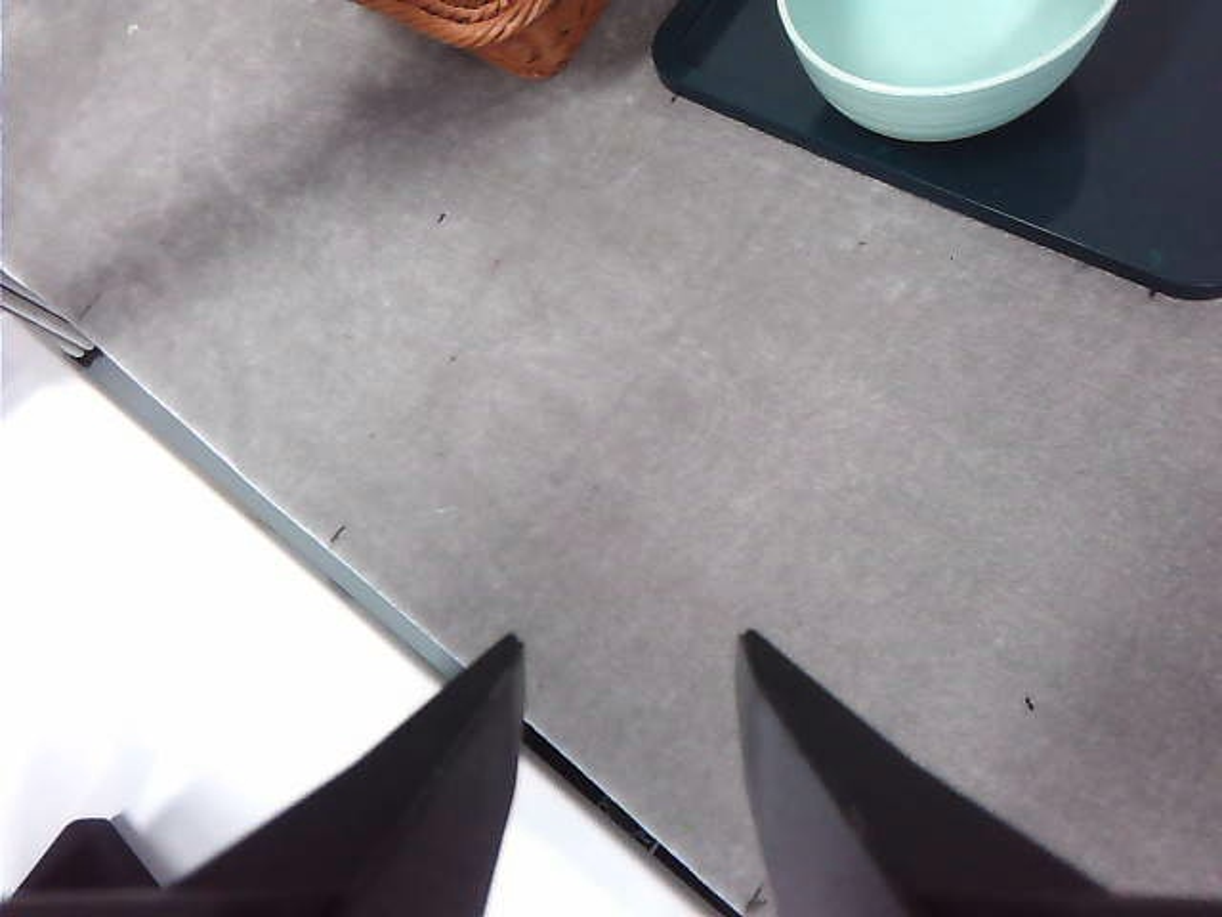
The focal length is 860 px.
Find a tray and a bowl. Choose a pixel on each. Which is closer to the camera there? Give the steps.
Tray: at (1144, 191), depth ≈ 31.4 cm
Bowl: at (948, 69), depth ≈ 35.3 cm
Depths: 31.4 < 35.3
Closer: tray
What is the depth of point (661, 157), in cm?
38.7
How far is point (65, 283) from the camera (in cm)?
48.0
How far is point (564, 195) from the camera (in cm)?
39.6
